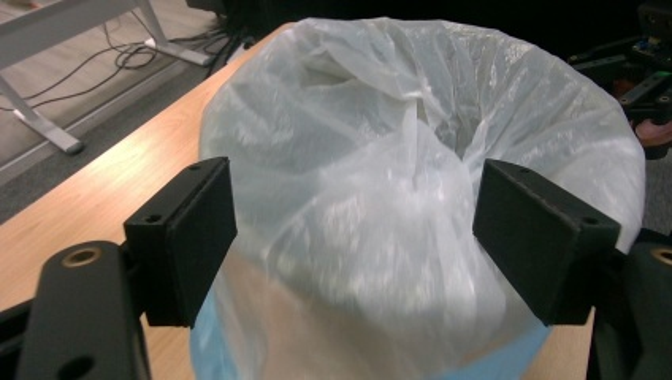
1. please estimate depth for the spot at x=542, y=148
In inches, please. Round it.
7 inches
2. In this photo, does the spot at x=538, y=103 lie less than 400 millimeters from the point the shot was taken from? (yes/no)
yes
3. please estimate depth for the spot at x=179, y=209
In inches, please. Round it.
3 inches
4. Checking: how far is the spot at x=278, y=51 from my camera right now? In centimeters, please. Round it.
21 centimeters
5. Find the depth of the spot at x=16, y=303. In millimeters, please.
342 millimeters
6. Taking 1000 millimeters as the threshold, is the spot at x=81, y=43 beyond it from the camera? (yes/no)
yes
